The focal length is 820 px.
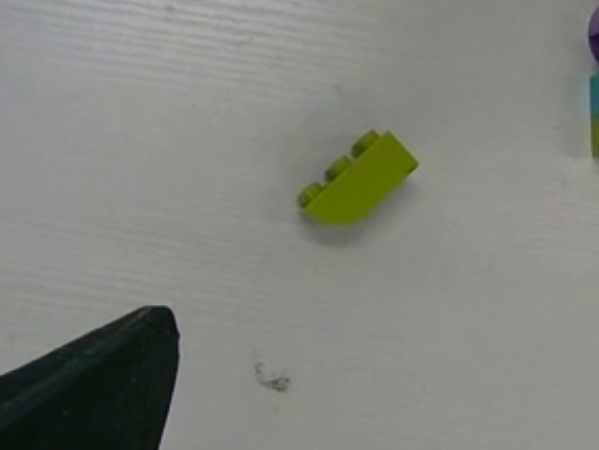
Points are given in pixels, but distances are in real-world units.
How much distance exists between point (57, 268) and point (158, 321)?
0.215 m

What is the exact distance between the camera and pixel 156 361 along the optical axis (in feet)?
0.477

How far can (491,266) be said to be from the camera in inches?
14.31

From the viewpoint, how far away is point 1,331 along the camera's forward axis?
0.349 meters

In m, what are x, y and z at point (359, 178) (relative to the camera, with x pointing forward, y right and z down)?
(0.326, 0.024, -0.018)

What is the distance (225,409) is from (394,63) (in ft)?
0.545

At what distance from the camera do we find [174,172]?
353 mm

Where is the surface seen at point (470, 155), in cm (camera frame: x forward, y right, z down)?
(36.3, 7.7, -3.1)

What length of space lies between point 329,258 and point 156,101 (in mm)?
98

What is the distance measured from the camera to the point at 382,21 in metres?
0.360

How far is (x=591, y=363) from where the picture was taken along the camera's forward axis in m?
0.367

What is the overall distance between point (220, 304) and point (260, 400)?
45mm

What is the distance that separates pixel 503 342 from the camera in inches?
14.33

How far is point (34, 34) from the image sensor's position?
34.9 cm

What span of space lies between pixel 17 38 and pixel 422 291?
19.7 cm

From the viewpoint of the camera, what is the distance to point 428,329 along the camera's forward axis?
1.185ft

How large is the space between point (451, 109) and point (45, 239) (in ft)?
0.588

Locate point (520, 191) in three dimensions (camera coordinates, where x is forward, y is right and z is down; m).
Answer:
(0.364, 0.101, -0.015)
